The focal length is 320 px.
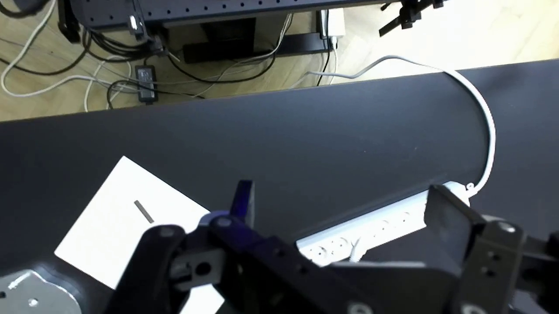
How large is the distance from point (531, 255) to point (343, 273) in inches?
2.81

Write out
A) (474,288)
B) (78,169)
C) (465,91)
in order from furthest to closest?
(465,91) > (78,169) > (474,288)

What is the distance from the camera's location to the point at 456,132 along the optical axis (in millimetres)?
607

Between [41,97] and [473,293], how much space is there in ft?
5.344

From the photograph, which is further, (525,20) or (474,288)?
(525,20)

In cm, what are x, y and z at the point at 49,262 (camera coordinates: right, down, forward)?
(-41.2, 18.5, 57.0)

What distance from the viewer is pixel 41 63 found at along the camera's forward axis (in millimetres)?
1295

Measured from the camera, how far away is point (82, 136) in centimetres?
55.2

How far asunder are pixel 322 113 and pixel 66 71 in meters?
1.227

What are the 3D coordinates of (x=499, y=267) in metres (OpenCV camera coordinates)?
(0.059, 0.030, 0.088)

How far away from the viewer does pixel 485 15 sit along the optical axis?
139.2 cm

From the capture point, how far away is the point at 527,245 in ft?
0.371

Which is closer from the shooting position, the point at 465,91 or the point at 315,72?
the point at 465,91

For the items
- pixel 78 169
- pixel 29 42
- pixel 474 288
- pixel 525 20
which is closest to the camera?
pixel 474 288

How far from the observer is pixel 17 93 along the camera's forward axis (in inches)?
51.06

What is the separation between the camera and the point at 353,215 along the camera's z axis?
608mm

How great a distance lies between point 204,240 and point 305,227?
1.651 feet

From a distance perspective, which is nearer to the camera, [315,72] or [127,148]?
[127,148]

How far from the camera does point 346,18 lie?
1.346 meters

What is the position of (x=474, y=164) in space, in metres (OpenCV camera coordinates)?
(0.371, 0.010, 0.618)

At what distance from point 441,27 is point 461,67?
19.5 centimetres

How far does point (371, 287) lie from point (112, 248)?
1.983 feet

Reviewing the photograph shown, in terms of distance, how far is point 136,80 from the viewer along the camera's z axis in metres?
1.293
